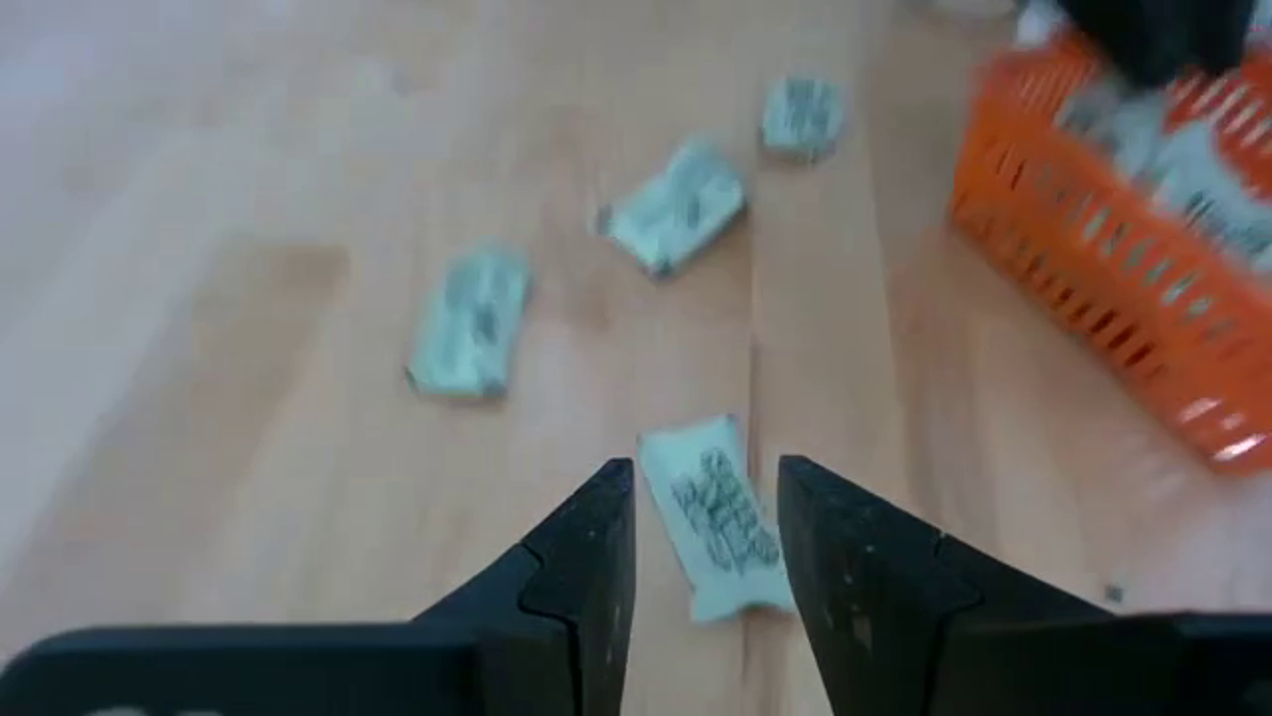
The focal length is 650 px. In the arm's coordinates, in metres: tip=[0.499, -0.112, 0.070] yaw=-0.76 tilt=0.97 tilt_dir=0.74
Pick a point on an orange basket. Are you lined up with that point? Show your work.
Orange basket: at (1127, 277)
Where the gripper would land if lowered straight down: (657, 594)
Gap right in the image ≈ 0.136 m
Gap up in the image ≈ 0.081 m
Image right, in the arm's axes = (cos(yaw), sin(yaw)) = (cos(-0.76), sin(-0.76)) = (0.725, -0.689)
Image up, in the arm's axes = (-sin(yaw), cos(yaw)) = (0.689, 0.725)
Move = gap right * image right + gap up * image up = 0.136 * (0.725, -0.689) + 0.081 * (0.689, 0.725) = (0.154, -0.035) m
Target = tip + move = (0.499, -0.112) + (0.154, -0.035) = (0.653, -0.147) m
Distance to move = sqrt(0.154^2 + (-0.035)^2) = 0.158 m
Lined up (within 0.02 m)? 0.158 >= 0.02, so no
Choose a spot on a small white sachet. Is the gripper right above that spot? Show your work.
Small white sachet: at (726, 543)
Where the gripper would land if lowered straight down: (657, 594)
Gap right in the image ≈ 0.018 m
Gap up in the image ≈ 0.012 m
Image right, in the arm's axes = (cos(yaw), sin(yaw)) = (cos(-0.76), sin(-0.76)) = (0.725, -0.689)
Image up, in the arm's axes = (-sin(yaw), cos(yaw)) = (0.689, 0.725)
Move = gap right * image right + gap up * image up = 0.018 * (0.725, -0.689) + 0.012 * (0.689, 0.725) = (0.021, -0.004) m
Target = tip + move = (0.499, -0.112) + (0.021, -0.004) = (0.520, -0.116) m
Distance to move = sqrt(0.021^2 + (-0.004)^2) = 0.021 m
Lined up (within 0.02 m)? 0.021 >= 0.02, so no
